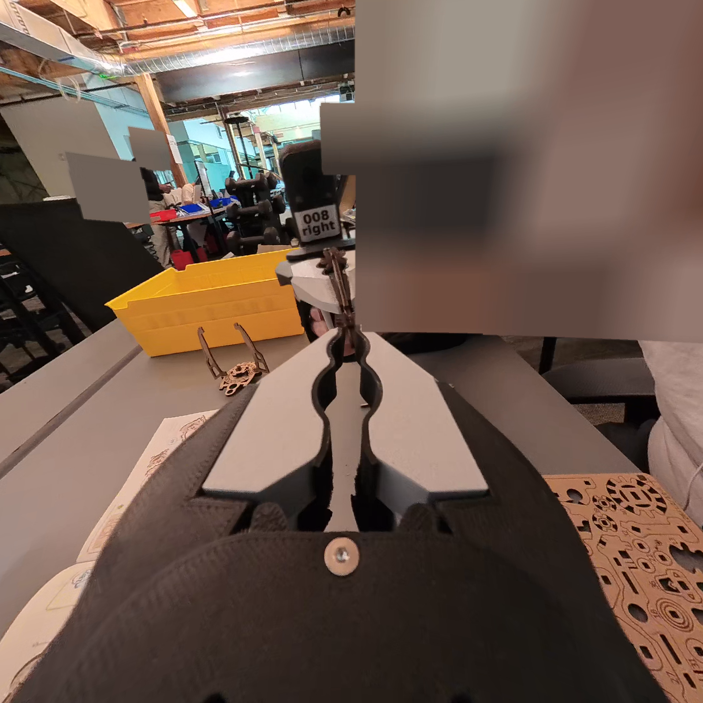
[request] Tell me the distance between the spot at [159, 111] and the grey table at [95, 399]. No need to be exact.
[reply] It's about 263 inches.
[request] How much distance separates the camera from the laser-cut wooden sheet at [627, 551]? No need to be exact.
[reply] It's about 7 inches away.
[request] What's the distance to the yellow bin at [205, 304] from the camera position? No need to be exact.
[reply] Maybe 18 inches.
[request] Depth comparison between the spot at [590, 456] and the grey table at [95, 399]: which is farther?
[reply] The grey table at [95, 399] is further away.
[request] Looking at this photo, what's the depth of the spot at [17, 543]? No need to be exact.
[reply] The camera is 9 inches from the spot at [17, 543].
